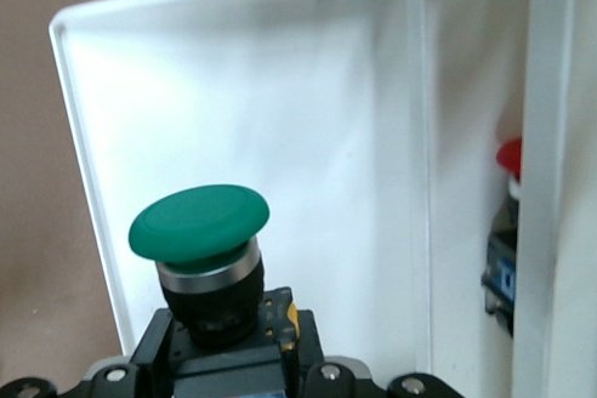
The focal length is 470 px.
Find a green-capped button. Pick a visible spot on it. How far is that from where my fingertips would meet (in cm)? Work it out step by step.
Where the fingertips would meet: pixel (234, 333), depth ~ 16.4 cm
Green-capped button: pixel (198, 223), depth ~ 12.5 cm
Ahead = object depth - fingertip depth = 12.5 - 16.4 = -3.9 cm
Right of the fingertips ~ -0.7 cm
Down from the fingertips ~ -4.3 cm
Distance = sqrt(ahead**2 + right**2 + down**2) = sqrt((-3.9)**2 + (-0.7)**2 + (-4.3)**2) = 5.8 cm
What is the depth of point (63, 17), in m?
0.21
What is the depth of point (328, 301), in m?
0.29
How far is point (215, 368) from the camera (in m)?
0.12
